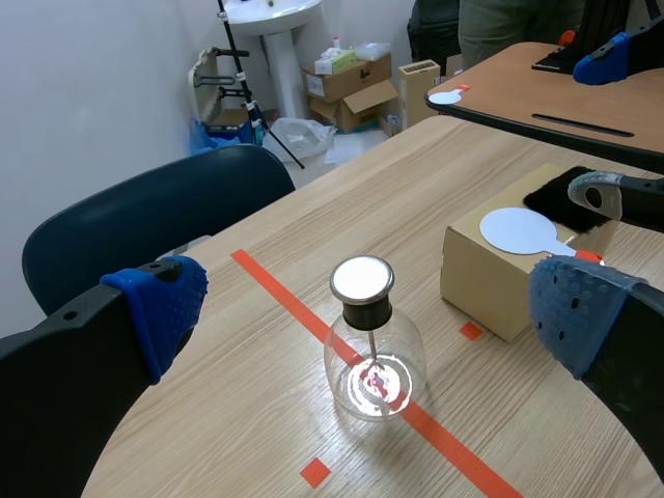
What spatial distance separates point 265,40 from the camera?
2266mm

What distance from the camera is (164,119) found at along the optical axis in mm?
1742

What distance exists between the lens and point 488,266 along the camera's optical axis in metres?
0.40

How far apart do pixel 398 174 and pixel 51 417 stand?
2.211 ft

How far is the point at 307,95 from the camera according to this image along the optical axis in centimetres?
244.8

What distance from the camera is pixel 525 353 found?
0.42 m

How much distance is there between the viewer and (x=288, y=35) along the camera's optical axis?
2259mm

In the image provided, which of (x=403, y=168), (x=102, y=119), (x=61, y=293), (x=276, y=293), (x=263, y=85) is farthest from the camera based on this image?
(x=263, y=85)

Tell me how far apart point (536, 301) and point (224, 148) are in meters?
0.69

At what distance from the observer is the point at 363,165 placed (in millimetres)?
739

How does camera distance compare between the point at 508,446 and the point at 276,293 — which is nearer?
the point at 508,446

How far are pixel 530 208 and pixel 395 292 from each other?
0.18m

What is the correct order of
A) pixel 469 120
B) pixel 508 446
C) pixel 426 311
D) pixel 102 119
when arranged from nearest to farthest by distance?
pixel 508 446, pixel 426 311, pixel 469 120, pixel 102 119

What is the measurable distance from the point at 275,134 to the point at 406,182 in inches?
63.56

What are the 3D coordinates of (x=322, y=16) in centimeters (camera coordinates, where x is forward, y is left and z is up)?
(218.1, 7.2, 130.3)

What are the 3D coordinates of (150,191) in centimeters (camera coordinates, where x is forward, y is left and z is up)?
(65.1, 29.6, 10.6)

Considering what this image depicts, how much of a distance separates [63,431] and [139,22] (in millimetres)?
2031

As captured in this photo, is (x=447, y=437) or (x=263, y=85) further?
(x=263, y=85)

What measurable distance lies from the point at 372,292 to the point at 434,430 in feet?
0.54

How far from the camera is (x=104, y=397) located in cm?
8.0

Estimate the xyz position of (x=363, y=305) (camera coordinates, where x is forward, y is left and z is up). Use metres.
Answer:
(0.306, -0.021, -0.036)

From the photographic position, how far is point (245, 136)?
2117mm

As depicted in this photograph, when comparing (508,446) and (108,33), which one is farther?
(108,33)
